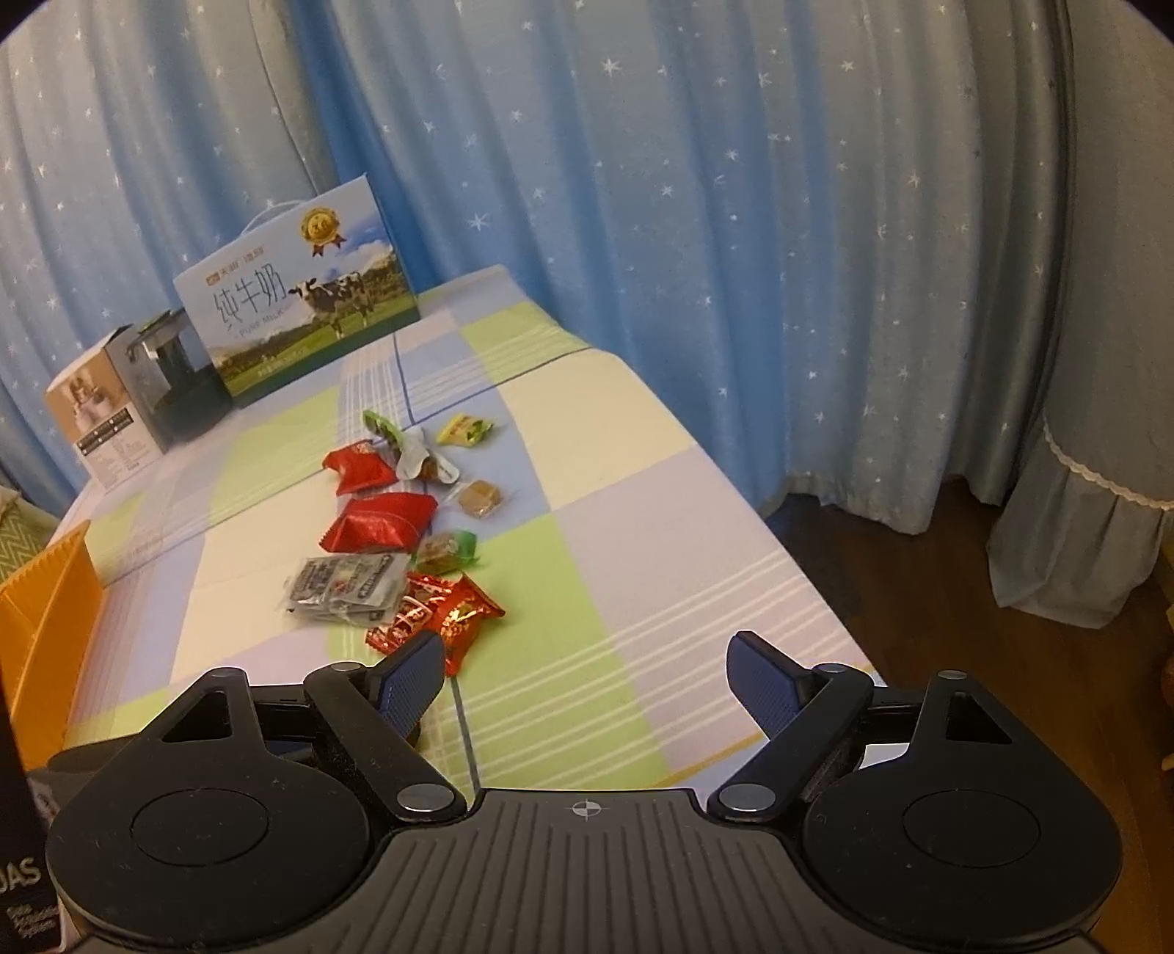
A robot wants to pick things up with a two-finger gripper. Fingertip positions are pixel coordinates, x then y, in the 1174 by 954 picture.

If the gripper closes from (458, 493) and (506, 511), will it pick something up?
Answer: Yes

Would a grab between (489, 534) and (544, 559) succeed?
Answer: No

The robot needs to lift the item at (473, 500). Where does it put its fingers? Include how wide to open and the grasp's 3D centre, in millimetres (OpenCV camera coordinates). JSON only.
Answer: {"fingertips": [[456, 528], [508, 478]], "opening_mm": 48, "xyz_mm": [-64, -3, 334]}

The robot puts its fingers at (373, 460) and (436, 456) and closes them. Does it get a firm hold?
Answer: No

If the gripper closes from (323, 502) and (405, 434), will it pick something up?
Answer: Yes

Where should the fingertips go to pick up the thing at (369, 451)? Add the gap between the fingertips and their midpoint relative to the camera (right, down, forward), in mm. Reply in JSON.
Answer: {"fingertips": [[373, 486], [429, 431]], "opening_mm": 64, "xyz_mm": [-135, -37, 386]}

